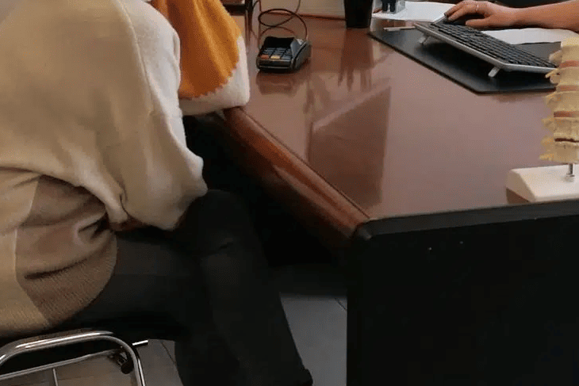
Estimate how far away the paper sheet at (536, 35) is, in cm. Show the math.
Edges: (494, 37), (575, 32)
True size ≈ 17.4 cm
Size in the image = √((575 − 494)² + (37 − 32)²) = 81 px
Focal length ≈ 1320 px
Depth = focal length × true size / size in the image = 1320 × 17.4 / 81 = 283.6 cm
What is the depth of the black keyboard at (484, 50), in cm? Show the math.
Edges: (420, 22), (545, 74)
True size ≈ 26.6 cm
Size in the image = √((545 − 420)² + (74 − 22)²) = 135 px
Depth = focal length × true size / size in the image = 1320 × 26.6 / 135 = 260.1 cm
